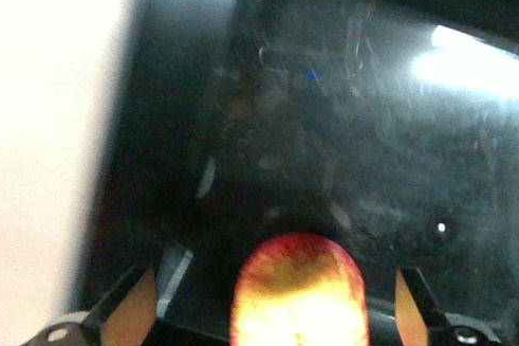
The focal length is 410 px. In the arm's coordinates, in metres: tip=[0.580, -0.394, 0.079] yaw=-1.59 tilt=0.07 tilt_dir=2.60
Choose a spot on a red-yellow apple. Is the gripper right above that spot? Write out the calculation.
Red-yellow apple: at (300, 308)
Spot straight below the gripper: (284, 242)
Error right in the image ~ 0.009 m
Error up in the image ~ -0.017 m
Image right, in the arm's axes = (cos(yaw), sin(yaw)) = (cos(-1.59), sin(-1.59)) = (-0.019, -1.000)
Image up, in the arm's axes = (-sin(yaw), cos(yaw)) = (1.000, -0.019)
Move = error right * image right + error up * image up = 0.009 * (-0.019, -1.000) + (-0.017) * (1.000, -0.019) = (-0.017, -0.009) m
Target = tip + move = (0.580, -0.394) + (-0.017, -0.009) = (0.563, -0.403) m
Length of the move = sqrt((-0.017)**2 + (-0.009)**2) = 0.019 m
Lined up (within 0.02 m)? 0.019 < 0.02, so yes
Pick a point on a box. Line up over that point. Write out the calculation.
Box: at (383, 141)
Spot straight below the gripper: (284, 242)
Error right in the image ~ 0.054 m
Error up in the image ~ 0.047 m
Image right, in the arm's axes = (cos(yaw), sin(yaw)) = (cos(-1.59), sin(-1.59)) = (-0.019, -1.000)
Image up, in the arm's axes = (-sin(yaw), cos(yaw)) = (1.000, -0.019)
Move = error right * image right + error up * image up = 0.054 * (-0.019, -1.000) + 0.047 * (1.000, -0.019) = (0.046, -0.055) m
Target = tip + move = (0.580, -0.394) + (0.046, -0.055) = (0.626, -0.449) m
Length of the move = sqrt(0.046**2 + (-0.055)**2) = 0.072 m
Lined up already (within 0.02 m)? 0.072 >= 0.02, so no
